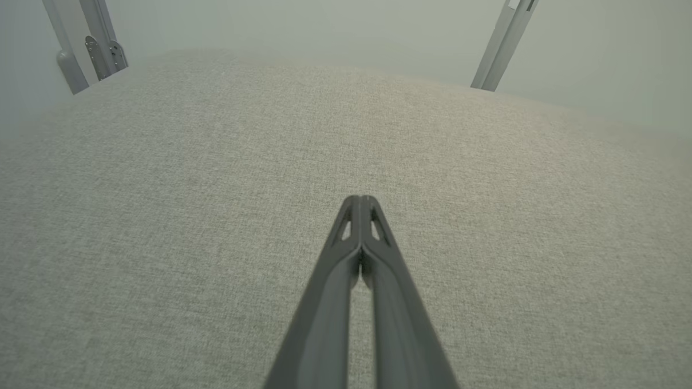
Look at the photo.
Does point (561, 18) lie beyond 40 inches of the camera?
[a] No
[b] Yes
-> a
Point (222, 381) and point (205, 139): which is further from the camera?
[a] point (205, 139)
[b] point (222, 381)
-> a
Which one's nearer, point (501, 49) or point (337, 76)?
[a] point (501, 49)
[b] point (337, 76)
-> b
